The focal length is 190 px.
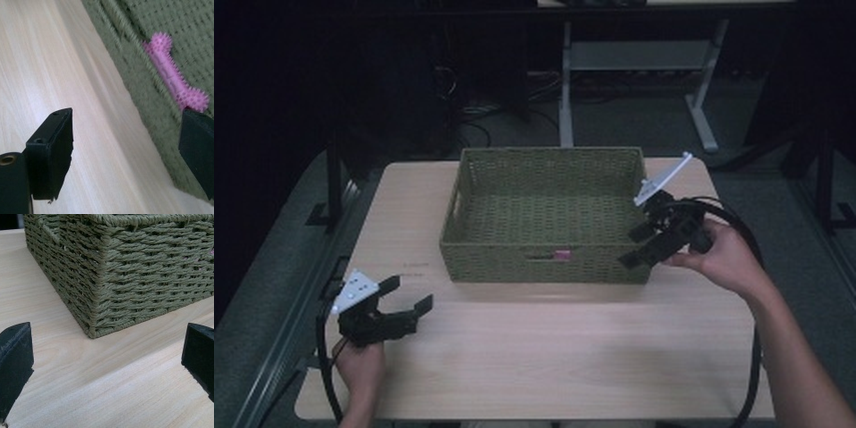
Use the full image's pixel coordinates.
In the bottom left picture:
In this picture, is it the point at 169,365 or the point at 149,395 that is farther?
the point at 169,365

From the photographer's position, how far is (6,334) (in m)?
0.08

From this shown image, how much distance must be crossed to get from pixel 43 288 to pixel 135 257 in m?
0.15

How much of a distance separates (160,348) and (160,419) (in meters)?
0.08

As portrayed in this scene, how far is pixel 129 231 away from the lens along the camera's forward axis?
0.15m

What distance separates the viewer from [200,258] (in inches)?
9.12

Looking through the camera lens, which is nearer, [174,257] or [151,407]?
[151,407]

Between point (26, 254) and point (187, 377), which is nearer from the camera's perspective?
point (187, 377)

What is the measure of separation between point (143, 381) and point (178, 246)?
13.7 centimetres

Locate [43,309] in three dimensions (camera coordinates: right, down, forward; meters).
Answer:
(-0.079, -0.014, 0.237)

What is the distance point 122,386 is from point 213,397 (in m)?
0.10

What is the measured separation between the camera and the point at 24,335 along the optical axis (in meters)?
0.09

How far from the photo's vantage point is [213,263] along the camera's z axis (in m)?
0.25

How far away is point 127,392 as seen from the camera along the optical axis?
0.579 ft

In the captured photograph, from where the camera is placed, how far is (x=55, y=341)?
20.5 cm

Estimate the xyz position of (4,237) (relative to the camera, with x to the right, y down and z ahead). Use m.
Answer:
(-0.207, -0.168, 0.371)

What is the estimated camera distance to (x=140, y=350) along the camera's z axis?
214mm
